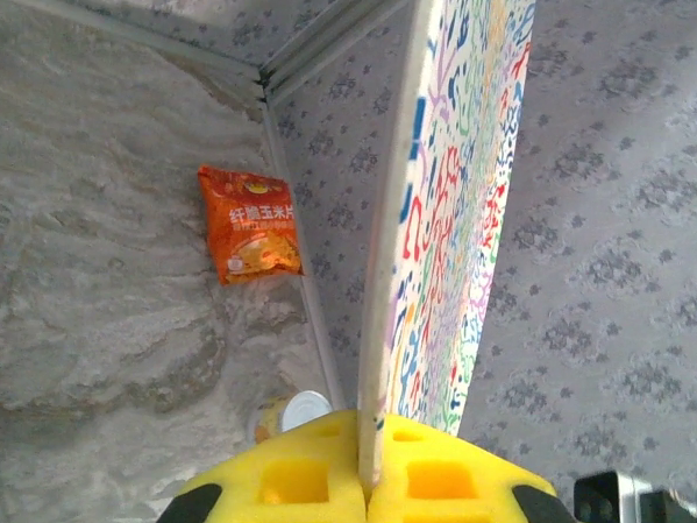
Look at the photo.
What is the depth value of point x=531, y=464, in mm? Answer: It's roughly 505mm from the lens.
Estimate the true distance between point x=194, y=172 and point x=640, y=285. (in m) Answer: Around 0.498m.
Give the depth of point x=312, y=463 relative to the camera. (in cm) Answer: 7.0cm from the camera.
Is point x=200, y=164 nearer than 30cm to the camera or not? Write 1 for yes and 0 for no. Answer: 0
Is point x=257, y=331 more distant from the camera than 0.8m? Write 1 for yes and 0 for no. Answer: 0
